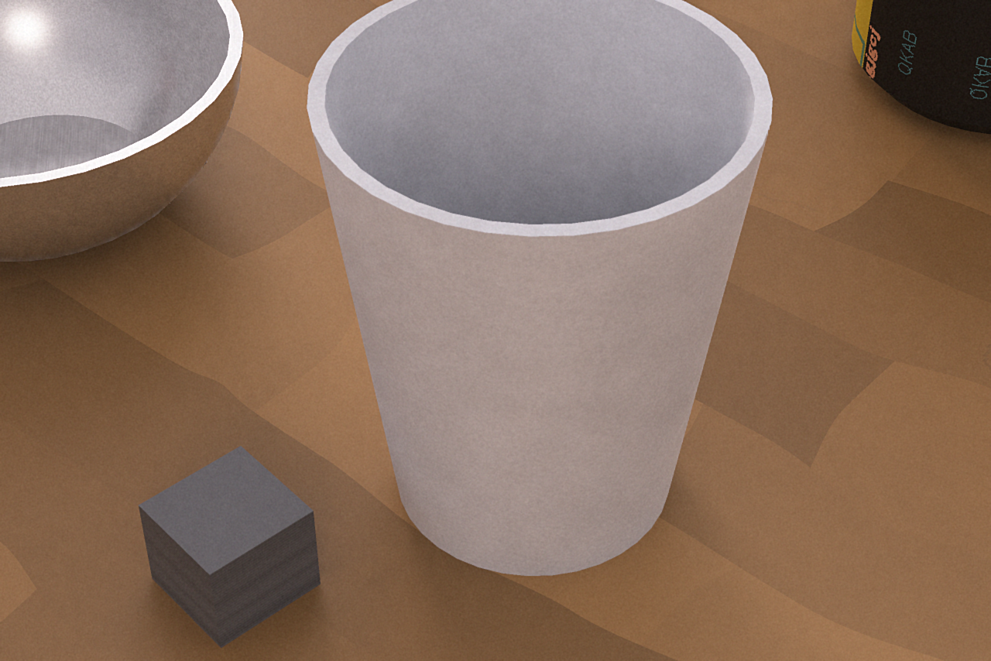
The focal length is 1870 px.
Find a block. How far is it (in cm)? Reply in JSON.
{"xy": [231, 545], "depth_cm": 34.0}
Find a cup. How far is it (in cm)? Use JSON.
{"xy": [537, 321], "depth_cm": 30.5}
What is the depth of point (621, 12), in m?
0.347
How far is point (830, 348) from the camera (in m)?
0.410
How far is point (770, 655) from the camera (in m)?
0.347
